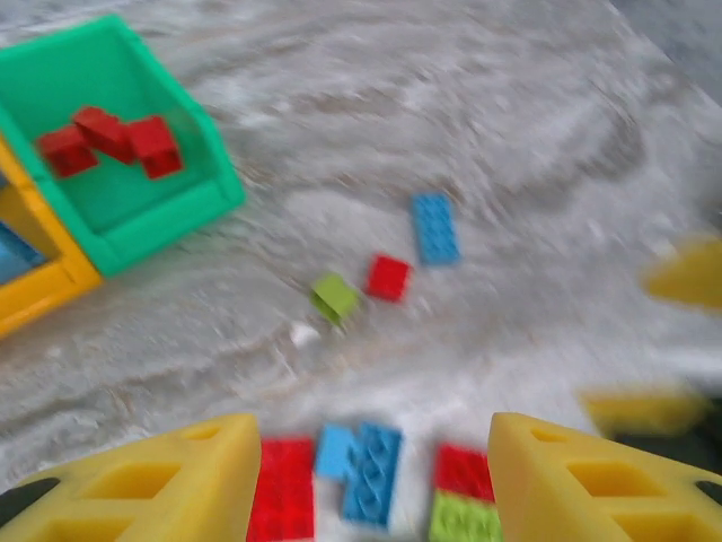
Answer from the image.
The span of the lime green lego at (334, 298) from edge to edge is 3.6 centimetres.
Seen from the camera, the small red lego at (156, 151) lies at a depth of 36.0 centimetres.
The real-world width of the small red lego at (156, 151) is close to 3.2 centimetres.
Lengthwise, the small red lego at (156, 151) comes in at around 4.8 centimetres.
Along the camera's viewing axis, the lime green lego at (334, 298) is 33.3 centimetres out.
